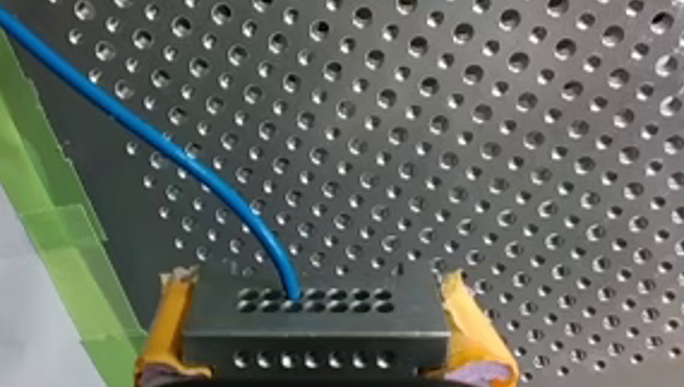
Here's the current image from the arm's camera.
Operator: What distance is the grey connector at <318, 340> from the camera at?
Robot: 0.109 meters.
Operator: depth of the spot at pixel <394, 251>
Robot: 0.387 meters.
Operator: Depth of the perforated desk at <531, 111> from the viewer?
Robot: 0.342 meters.
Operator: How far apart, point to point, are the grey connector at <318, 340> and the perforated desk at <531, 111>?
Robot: 0.258 meters.
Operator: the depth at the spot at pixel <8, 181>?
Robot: 0.376 meters.
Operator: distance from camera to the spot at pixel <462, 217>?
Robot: 0.373 meters.
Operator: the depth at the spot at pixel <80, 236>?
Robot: 0.392 meters.
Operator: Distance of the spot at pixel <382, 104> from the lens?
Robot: 0.345 meters.
